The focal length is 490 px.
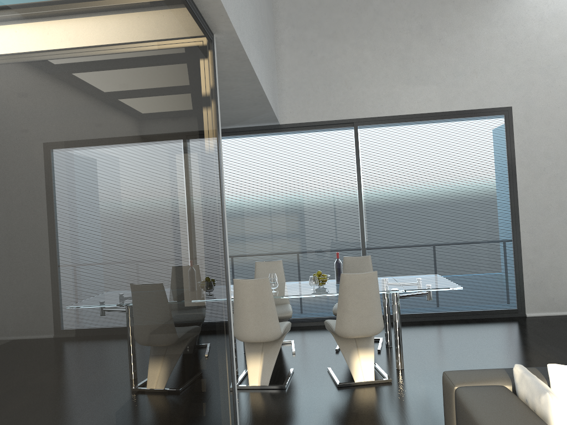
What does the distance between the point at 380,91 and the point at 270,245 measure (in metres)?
2.50

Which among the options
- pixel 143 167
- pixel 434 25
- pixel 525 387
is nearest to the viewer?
pixel 143 167

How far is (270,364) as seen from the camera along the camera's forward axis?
4318mm

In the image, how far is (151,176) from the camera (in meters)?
1.90

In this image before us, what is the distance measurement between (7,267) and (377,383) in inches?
146

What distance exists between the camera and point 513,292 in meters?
6.29

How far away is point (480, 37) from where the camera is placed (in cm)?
635

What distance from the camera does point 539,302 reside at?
20.6ft

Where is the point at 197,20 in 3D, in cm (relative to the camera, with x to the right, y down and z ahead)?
(-49, -111, 284)

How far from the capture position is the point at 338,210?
6511 mm

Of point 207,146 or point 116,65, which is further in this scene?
point 207,146

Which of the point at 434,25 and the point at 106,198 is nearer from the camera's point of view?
the point at 106,198

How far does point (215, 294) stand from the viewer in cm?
283

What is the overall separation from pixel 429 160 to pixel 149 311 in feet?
17.4

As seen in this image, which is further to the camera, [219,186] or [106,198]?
[219,186]

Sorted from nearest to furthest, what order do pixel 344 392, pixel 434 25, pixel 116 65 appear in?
pixel 116 65 → pixel 344 392 → pixel 434 25

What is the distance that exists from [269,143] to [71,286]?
5.46m

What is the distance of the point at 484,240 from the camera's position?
633 centimetres

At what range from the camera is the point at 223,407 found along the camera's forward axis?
2877 mm

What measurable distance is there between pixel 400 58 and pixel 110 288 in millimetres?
5807

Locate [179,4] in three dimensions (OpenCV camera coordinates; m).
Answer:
(-0.52, -1.04, 2.46)

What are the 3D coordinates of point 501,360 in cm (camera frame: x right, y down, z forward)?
(204, 138, 458)

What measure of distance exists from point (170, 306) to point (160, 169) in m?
0.57
